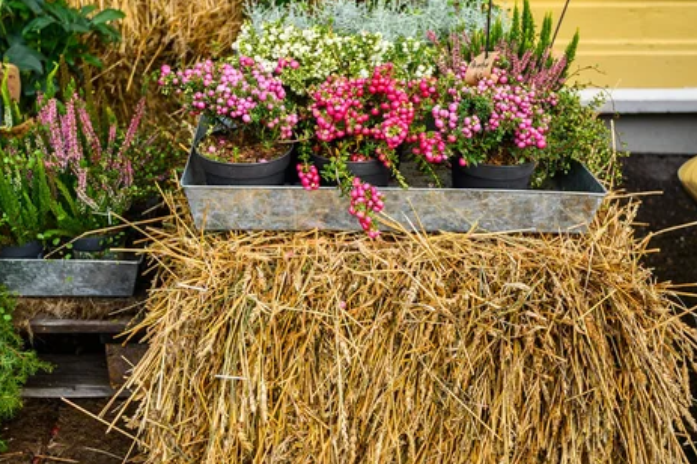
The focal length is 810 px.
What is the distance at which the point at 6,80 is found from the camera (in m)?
2.37

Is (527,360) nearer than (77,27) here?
Yes

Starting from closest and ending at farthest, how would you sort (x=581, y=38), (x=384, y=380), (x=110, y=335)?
(x=384, y=380) → (x=110, y=335) → (x=581, y=38)

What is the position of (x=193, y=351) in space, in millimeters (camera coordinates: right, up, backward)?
(-361, -279, -1892)

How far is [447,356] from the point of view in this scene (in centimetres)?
184

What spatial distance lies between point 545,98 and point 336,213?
64 centimetres

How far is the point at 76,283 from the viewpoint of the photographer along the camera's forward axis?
7.11ft

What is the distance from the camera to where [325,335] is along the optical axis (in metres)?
1.85

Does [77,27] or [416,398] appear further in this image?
[77,27]

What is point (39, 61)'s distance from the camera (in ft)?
8.29

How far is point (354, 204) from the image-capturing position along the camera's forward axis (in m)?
1.86

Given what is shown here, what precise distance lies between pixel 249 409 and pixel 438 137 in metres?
0.78

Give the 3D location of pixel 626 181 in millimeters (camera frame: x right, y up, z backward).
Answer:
(1358, 246, -3913)

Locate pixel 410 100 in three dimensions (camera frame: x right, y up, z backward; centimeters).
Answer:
(16, 33, -205)

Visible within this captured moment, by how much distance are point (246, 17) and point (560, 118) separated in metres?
1.28

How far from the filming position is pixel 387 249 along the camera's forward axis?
6.23 ft

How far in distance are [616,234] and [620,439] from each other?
0.51 meters

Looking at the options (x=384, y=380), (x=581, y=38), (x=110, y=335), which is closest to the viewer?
(x=384, y=380)

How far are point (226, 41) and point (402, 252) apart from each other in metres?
1.29

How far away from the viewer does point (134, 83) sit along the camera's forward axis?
9.42 feet

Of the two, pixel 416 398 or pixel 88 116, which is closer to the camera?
pixel 416 398

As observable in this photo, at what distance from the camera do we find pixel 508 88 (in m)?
2.00

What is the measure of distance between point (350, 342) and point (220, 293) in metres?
0.32
